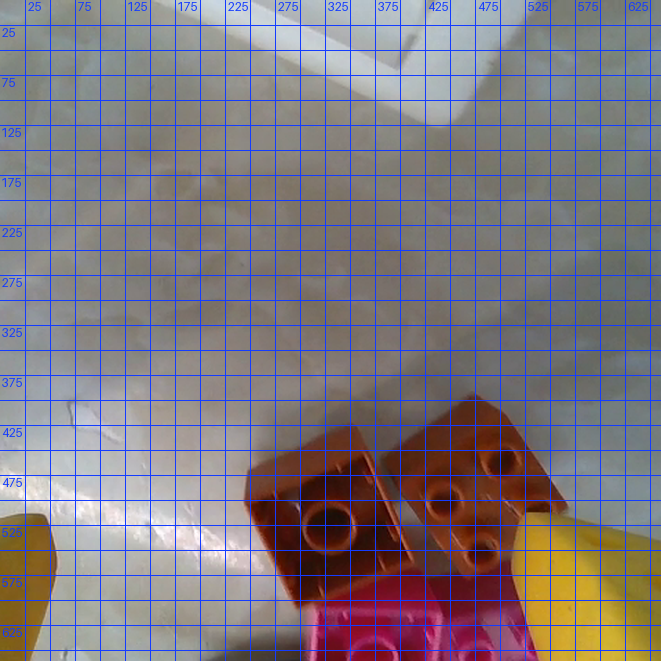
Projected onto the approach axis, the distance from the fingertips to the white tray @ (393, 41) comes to 0.045m.
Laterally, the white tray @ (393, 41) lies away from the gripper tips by 0.020m to the right.
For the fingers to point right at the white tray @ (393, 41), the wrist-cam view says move up.
